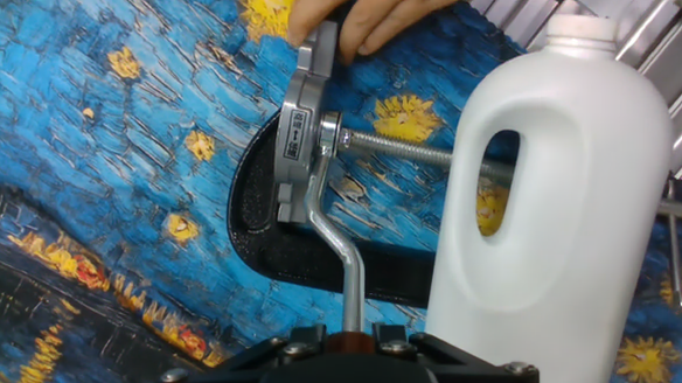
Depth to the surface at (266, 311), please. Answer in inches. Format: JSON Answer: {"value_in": 17.4}
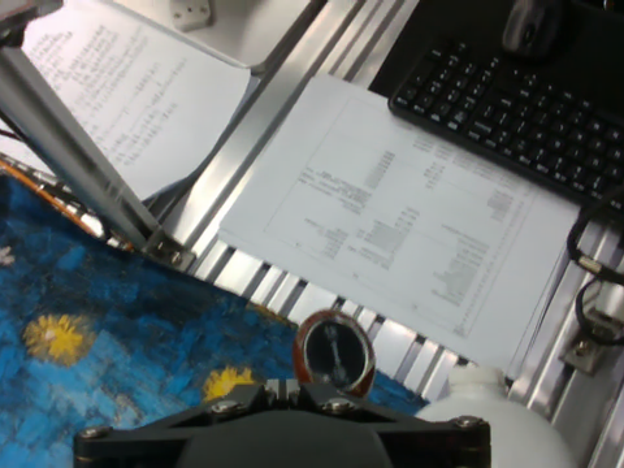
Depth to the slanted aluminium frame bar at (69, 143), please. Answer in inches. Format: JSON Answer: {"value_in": 15.1}
